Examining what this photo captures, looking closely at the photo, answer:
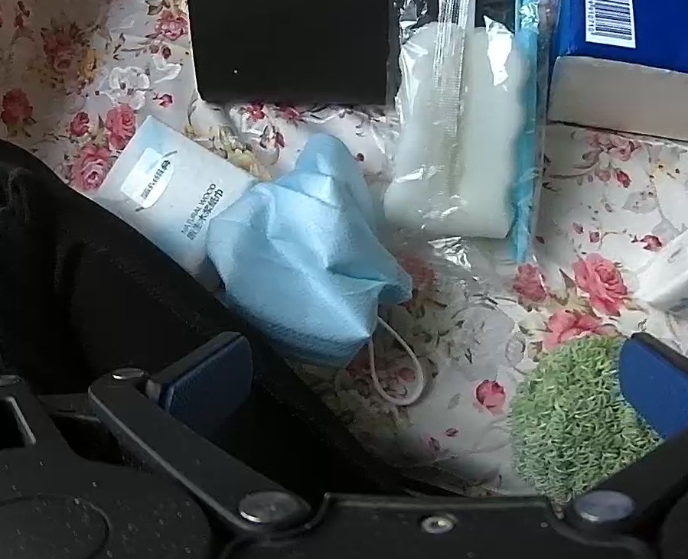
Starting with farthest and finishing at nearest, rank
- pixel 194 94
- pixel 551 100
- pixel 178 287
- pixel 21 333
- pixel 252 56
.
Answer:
1. pixel 194 94
2. pixel 252 56
3. pixel 551 100
4. pixel 178 287
5. pixel 21 333

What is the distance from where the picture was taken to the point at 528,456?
18.3 centimetres

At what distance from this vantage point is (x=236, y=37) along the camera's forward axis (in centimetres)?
25.1

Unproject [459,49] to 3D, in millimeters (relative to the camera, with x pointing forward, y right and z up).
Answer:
(199, 42, 86)

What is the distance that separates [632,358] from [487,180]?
112 millimetres

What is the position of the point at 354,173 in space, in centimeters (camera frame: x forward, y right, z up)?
(22.7, 0.4, 4.3)

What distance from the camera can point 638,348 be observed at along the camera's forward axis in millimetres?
114

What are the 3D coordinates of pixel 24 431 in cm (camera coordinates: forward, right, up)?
(8.3, -5.4, -2.7)

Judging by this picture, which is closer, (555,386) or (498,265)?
(555,386)

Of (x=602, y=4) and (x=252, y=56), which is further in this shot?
(x=252, y=56)

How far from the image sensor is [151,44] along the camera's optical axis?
1.008ft

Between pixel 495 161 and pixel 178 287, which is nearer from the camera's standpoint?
pixel 178 287

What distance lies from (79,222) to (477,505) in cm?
15.1

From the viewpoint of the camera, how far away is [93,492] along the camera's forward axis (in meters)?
0.065

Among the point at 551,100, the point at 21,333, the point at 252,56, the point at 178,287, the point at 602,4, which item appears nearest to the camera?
the point at 21,333

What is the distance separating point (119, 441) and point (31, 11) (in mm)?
320

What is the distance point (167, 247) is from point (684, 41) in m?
0.235

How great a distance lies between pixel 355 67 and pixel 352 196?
7.3cm

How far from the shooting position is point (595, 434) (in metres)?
0.175

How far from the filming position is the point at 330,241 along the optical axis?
0.648 feet

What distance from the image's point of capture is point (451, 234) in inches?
8.83

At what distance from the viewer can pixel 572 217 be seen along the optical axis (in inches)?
9.39

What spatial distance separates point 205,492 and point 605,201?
226 millimetres
